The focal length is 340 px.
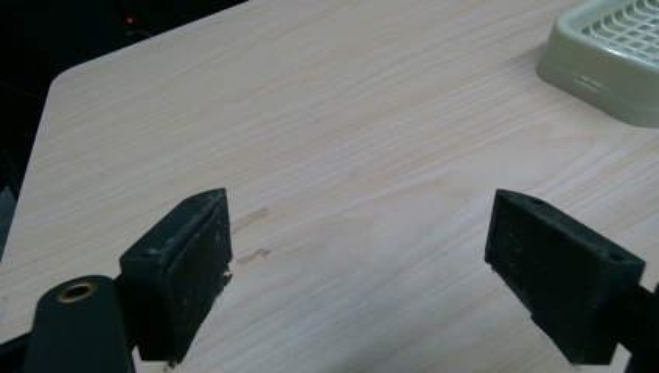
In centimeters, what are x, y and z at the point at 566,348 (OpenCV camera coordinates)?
(5.3, 3.6, 7.5)

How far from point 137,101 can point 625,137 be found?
36.4cm

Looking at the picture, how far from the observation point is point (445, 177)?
0.191 meters

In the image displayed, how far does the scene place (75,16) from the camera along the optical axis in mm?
883

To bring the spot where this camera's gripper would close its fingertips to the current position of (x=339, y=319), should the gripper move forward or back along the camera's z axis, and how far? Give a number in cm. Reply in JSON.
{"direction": "forward", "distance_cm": 4.2}

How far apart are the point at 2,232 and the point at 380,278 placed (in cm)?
119.7

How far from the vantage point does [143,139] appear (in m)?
0.271

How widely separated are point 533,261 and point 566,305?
12mm

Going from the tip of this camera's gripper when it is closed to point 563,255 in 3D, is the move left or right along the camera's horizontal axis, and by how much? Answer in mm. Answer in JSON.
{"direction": "right", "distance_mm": 43}

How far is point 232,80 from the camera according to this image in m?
0.297

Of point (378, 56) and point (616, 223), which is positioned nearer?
point (616, 223)

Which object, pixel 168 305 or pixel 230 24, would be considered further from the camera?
pixel 230 24

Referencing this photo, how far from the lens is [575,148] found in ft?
0.610

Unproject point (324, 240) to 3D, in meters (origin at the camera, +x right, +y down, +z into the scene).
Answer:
(-0.003, 0.029, 0.183)

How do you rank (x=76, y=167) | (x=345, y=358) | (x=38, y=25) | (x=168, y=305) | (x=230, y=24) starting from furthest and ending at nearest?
(x=38, y=25) > (x=230, y=24) > (x=76, y=167) > (x=345, y=358) > (x=168, y=305)

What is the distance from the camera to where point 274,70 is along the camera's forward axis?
0.293m

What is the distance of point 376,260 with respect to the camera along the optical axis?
6.67 inches

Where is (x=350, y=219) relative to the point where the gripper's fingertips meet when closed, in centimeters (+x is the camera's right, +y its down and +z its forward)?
(0.2, 1.1, 7.4)

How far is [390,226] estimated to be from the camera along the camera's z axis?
0.180 metres

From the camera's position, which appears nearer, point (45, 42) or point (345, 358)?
point (345, 358)

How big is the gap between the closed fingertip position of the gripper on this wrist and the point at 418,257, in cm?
6.9

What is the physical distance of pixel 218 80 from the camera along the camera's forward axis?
0.991 ft

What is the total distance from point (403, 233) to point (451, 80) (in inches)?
5.10

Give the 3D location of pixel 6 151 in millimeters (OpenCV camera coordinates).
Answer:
(-837, -92, 869)

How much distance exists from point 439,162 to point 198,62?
0.841 ft

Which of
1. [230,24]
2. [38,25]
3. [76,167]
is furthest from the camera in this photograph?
[38,25]
